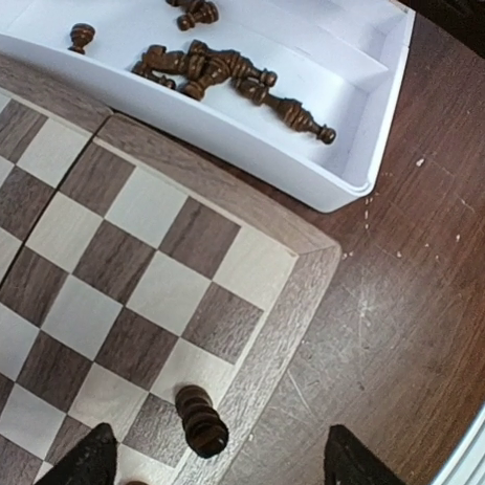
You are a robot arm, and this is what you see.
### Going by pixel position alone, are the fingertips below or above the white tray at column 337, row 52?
below

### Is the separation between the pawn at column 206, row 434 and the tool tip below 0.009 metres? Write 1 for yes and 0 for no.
0

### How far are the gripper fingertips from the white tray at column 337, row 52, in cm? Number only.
23.4

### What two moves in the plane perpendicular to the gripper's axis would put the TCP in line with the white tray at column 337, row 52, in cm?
right: 7.7 and up: 13.2

